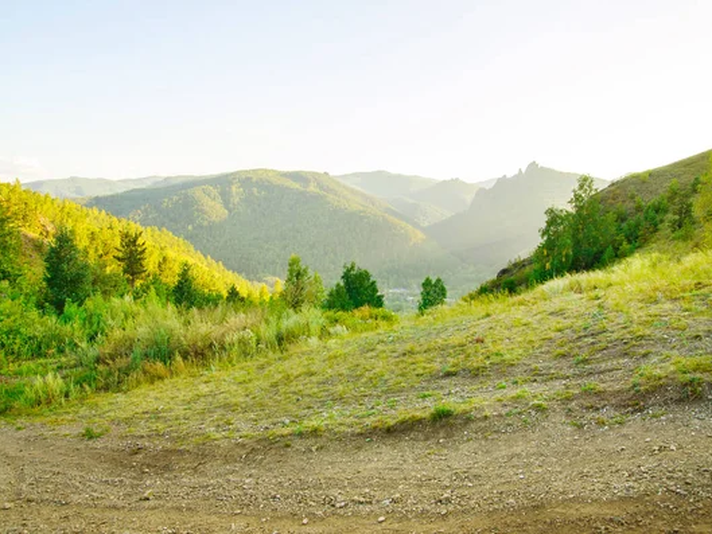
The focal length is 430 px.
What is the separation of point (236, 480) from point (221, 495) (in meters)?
0.37

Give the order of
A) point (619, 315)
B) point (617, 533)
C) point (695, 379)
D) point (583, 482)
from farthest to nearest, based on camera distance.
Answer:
point (619, 315) > point (695, 379) > point (583, 482) > point (617, 533)

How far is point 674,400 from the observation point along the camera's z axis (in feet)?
15.7

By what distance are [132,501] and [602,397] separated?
5599 mm

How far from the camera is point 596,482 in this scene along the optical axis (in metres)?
3.66

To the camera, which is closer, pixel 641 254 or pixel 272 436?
pixel 272 436

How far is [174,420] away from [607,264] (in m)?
18.9

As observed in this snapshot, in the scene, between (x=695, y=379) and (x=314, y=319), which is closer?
(x=695, y=379)

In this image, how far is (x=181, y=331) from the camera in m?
12.8

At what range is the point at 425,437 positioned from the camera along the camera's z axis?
542 cm

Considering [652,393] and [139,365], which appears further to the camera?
[139,365]

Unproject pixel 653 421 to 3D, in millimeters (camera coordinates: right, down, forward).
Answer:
(3061, 1597, 4494)

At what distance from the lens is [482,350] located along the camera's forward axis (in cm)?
818

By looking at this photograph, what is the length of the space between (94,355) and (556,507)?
42.2 feet

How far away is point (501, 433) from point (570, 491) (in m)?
1.46

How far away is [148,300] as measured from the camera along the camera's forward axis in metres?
19.0

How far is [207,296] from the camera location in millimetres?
34265

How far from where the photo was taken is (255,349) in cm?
1246

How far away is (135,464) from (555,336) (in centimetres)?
717

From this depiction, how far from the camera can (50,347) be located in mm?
14363

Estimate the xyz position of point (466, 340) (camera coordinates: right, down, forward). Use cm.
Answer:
(228, 154, 897)

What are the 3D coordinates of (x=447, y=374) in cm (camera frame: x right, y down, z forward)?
(158, 187, 752)

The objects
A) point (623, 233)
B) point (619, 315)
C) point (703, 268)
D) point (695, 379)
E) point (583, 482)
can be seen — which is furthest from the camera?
point (623, 233)
